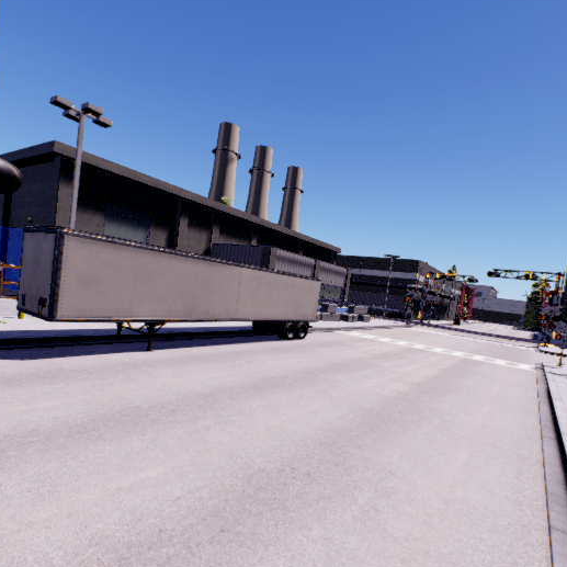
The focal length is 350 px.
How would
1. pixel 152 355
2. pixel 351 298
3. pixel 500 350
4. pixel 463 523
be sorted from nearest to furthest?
pixel 463 523
pixel 152 355
pixel 500 350
pixel 351 298

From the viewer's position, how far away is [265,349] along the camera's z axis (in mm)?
17302

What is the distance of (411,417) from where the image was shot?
370 inches

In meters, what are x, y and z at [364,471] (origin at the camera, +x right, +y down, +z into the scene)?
(1.49, 3.45, 6.11)

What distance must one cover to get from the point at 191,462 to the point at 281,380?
6.16m

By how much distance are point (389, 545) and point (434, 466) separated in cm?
285

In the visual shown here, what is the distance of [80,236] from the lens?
1140 cm

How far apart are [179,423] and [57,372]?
4.83m

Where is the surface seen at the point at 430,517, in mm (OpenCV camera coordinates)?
(2212, 3522, 4904)

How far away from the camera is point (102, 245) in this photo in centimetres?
1195

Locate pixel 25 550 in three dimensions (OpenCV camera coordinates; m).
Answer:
(-2.74, 2.85, 3.73)

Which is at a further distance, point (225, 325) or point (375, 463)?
point (225, 325)

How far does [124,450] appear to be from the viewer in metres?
6.04

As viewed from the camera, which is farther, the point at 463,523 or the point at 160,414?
the point at 160,414

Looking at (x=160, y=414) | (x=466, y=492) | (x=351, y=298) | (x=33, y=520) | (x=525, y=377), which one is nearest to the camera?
(x=33, y=520)

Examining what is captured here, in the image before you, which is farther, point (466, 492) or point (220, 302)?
point (220, 302)

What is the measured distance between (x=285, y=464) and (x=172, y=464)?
1915mm

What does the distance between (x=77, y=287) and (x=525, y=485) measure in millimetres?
12765

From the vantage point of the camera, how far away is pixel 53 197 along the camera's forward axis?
26.4 m

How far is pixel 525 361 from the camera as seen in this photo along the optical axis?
25.3 meters

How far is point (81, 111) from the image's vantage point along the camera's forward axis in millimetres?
17695

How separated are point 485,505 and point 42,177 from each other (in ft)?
112

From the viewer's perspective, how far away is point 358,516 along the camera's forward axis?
188 inches
